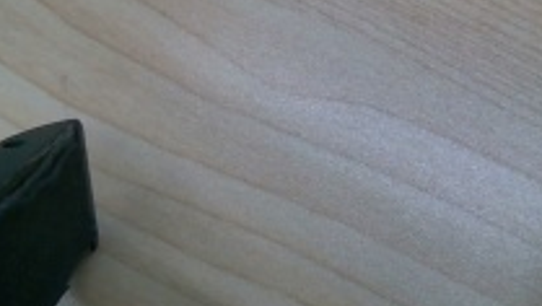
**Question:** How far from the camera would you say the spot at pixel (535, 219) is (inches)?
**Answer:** 3.8 in

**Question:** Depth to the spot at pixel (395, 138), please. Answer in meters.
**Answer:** 0.103 m

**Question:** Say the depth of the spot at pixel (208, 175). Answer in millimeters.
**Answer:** 103 mm

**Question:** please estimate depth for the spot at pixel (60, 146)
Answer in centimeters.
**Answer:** 7.7 cm

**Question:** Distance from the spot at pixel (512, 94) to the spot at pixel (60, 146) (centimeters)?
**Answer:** 7.9 cm

